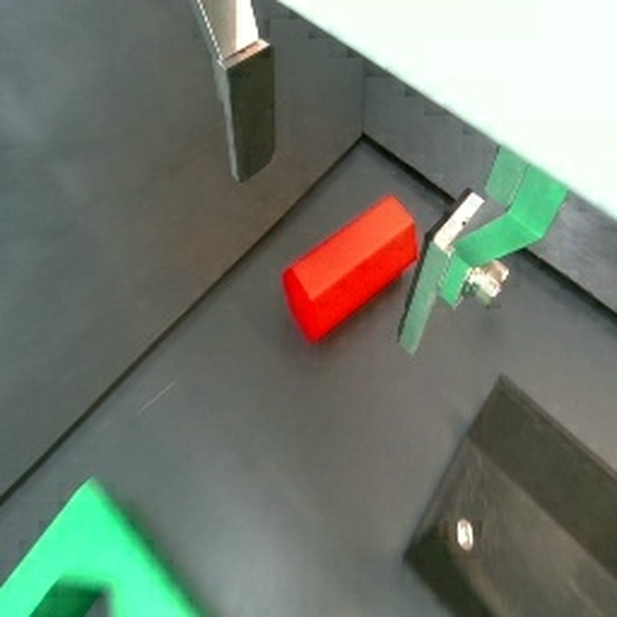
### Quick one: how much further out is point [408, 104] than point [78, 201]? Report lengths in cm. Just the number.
11.2

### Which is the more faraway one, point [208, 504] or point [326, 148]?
point [326, 148]

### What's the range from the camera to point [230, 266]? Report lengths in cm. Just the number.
32.3

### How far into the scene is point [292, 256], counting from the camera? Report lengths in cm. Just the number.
33.8

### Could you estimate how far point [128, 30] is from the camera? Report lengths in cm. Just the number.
27.0

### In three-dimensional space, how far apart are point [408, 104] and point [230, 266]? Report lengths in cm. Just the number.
21.4

